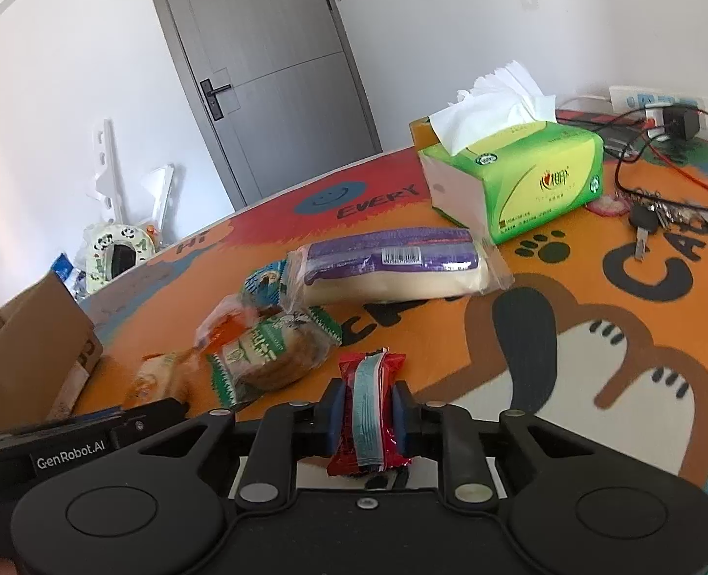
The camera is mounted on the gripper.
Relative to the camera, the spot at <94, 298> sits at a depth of 492mm.
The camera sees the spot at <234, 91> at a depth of 1616mm.
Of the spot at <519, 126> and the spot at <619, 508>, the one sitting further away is the spot at <519, 126>.
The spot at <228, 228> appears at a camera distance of 499mm.
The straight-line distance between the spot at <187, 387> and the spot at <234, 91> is 1828mm.
